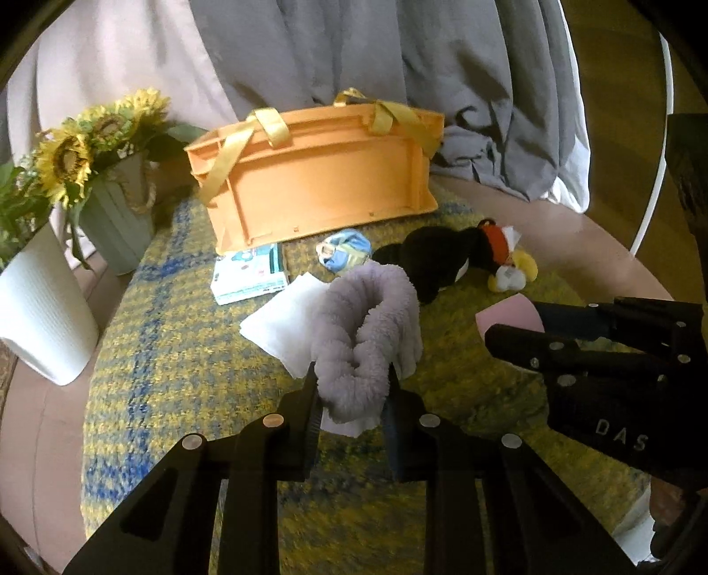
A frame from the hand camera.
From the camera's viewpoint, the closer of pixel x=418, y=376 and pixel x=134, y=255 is pixel x=418, y=376.
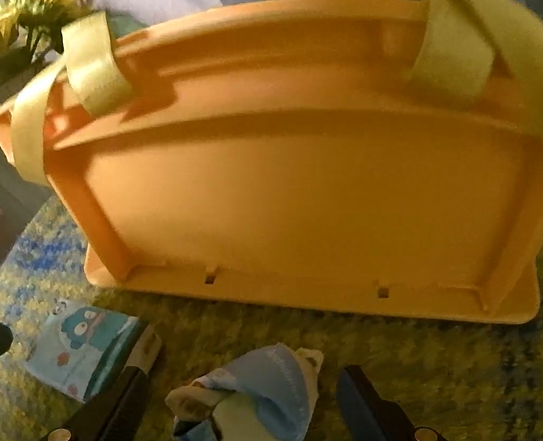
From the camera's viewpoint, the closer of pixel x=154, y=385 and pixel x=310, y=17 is pixel x=310, y=17.
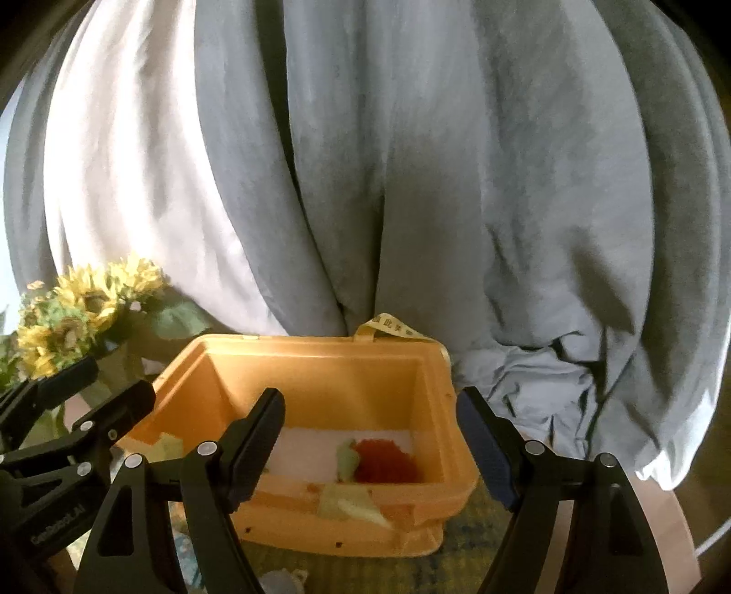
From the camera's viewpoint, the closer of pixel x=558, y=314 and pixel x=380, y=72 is pixel x=380, y=72.
